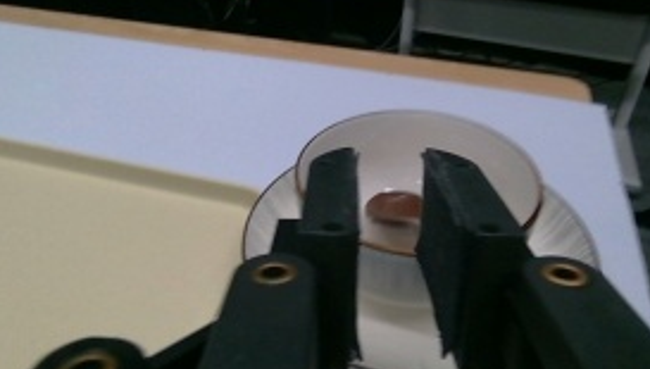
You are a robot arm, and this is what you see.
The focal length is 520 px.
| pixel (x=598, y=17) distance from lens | 1520 millimetres. |
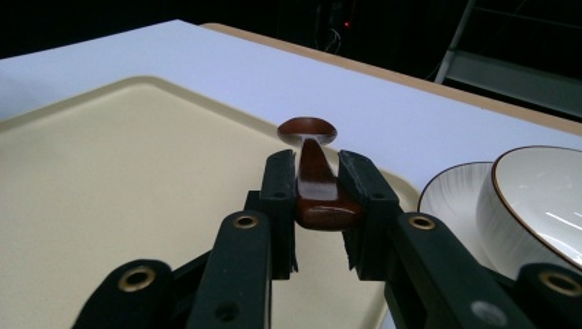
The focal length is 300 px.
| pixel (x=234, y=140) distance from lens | 303 millimetres. |
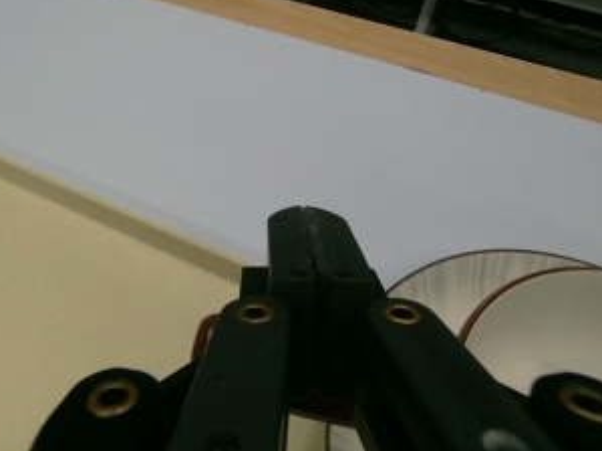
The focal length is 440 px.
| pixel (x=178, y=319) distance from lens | 205 millimetres. |
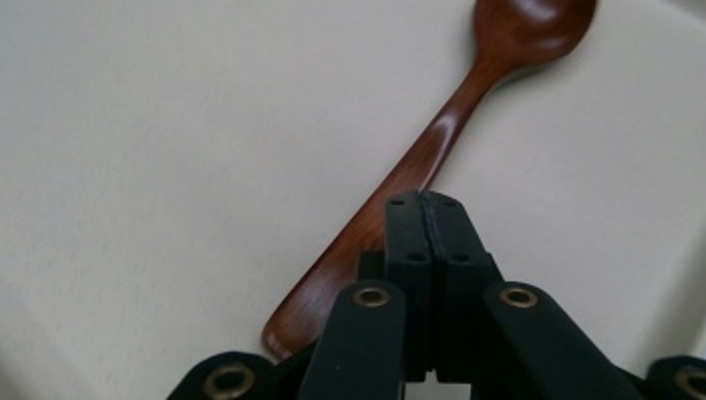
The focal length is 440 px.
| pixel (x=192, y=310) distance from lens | 114 millimetres. |
